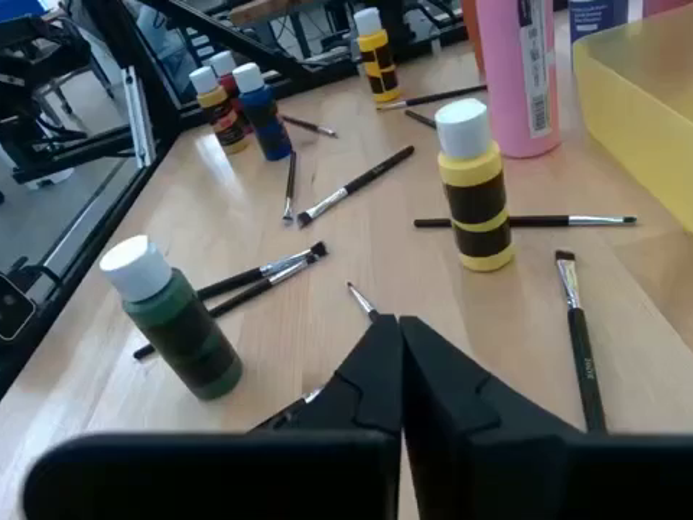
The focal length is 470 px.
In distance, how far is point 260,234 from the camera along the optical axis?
1.338 ft

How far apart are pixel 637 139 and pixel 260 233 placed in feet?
0.95

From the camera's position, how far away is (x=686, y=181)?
24.7 cm

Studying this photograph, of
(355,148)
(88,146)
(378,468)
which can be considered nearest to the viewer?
(378,468)

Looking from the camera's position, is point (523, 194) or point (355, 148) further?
point (355, 148)

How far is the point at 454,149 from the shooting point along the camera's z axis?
24.0 cm

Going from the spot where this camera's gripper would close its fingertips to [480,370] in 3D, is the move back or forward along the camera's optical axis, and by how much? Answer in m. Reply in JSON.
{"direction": "back", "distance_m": 0.033}

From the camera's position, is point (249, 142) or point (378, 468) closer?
point (378, 468)

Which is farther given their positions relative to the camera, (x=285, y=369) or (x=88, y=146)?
(x=88, y=146)

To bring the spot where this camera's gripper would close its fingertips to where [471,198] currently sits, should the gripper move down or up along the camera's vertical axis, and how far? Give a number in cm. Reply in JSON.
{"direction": "up", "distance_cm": 5.1}

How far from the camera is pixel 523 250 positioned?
29.0cm

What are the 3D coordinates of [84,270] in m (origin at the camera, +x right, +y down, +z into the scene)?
(-0.260, 0.011, 0.470)

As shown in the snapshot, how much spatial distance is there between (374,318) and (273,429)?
0.282 feet

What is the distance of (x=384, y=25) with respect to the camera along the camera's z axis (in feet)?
2.10

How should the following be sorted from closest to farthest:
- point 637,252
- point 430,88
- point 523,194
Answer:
point 637,252, point 523,194, point 430,88

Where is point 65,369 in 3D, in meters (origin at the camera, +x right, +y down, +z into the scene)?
(-0.205, 0.080, 0.346)

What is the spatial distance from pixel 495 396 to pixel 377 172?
365mm

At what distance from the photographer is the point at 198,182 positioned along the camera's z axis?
0.54 meters

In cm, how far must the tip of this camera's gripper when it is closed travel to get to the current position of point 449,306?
17.1

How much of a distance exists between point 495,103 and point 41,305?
41.6 cm

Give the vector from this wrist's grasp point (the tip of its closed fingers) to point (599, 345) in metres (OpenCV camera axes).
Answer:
(0.110, 0.024, 0.114)

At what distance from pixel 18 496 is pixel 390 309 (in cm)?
23.6

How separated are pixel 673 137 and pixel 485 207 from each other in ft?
0.34

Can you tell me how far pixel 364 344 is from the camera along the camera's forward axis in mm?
88

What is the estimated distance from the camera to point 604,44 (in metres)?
0.34

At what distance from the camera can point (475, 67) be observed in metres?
0.55

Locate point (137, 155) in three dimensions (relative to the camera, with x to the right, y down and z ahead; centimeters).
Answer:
(-28.6, -14.4, 64.9)
